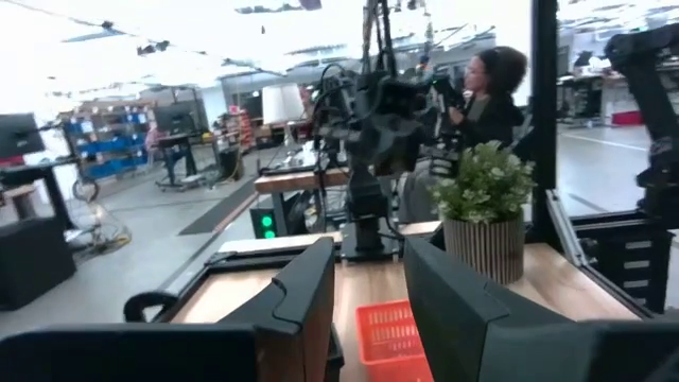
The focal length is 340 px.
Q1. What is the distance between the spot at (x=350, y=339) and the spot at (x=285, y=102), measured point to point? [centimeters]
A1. 176.2 centimeters

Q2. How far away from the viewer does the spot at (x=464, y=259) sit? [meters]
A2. 0.588 meters

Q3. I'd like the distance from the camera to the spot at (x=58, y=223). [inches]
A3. 113.4 inches

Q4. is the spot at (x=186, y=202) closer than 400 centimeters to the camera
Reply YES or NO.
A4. NO

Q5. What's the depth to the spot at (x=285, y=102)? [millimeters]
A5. 2057 millimeters

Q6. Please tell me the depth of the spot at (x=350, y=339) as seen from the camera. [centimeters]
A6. 50.8 centimeters

